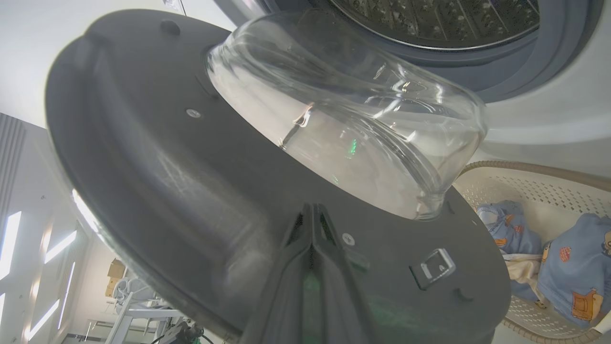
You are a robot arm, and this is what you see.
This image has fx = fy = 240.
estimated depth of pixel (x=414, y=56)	359 millimetres
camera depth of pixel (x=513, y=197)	430 millimetres
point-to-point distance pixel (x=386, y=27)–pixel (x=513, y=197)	384 millimetres
